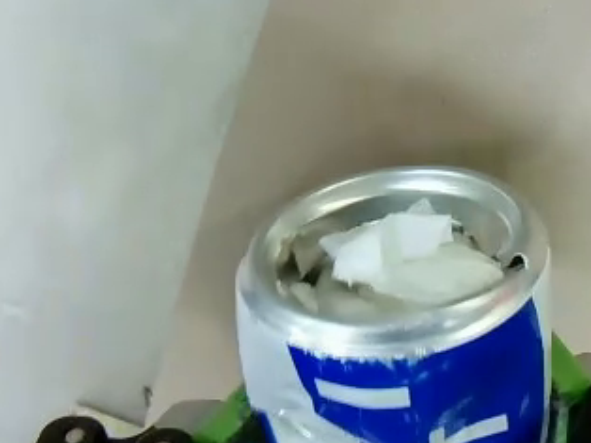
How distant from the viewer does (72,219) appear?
1174 millimetres

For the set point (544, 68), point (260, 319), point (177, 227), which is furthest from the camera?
point (177, 227)

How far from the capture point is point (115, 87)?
105.1 centimetres

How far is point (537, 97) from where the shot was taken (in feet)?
0.471

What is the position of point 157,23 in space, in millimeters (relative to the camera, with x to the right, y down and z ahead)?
(-216, -296, 997)

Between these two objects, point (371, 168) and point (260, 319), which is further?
point (371, 168)

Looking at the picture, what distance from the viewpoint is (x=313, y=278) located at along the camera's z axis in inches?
4.76

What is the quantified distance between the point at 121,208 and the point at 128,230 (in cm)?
4.5

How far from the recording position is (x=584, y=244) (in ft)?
0.531

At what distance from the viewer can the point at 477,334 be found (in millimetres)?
101

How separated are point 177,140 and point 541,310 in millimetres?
1022

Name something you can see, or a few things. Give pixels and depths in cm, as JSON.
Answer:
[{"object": "blue can", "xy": [398, 336], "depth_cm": 10.1}]

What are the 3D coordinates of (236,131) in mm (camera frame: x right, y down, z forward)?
(-13, -20, 151)

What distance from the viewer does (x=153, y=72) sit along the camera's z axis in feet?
3.403

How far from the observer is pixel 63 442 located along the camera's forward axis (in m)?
0.107

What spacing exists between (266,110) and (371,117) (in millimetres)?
23

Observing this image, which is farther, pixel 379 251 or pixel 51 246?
pixel 51 246

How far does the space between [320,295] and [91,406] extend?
1.412m
